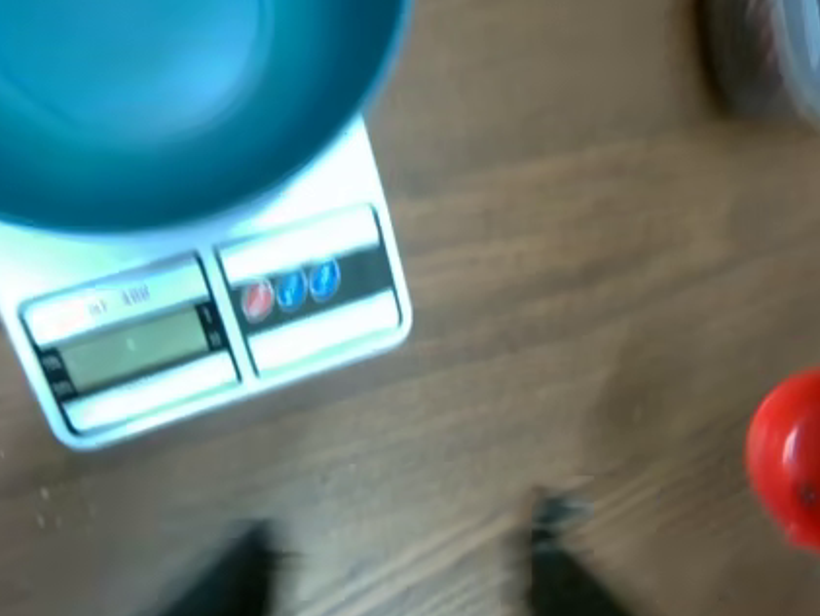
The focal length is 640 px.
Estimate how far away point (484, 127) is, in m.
0.300
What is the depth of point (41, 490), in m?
0.257
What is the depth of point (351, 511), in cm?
29.9
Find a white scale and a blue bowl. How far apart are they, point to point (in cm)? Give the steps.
White scale: pixel (166, 320), depth ≈ 24.8 cm
Blue bowl: pixel (98, 104), depth ≈ 21.8 cm
Gap in the image plane ≈ 7.6 cm
Depth gap = 24.8 − 21.8 = 3.0 cm
Distance = √(gap in the image plane² + depth gap²) = √(7.6² + 3.0²) = 8.2 cm
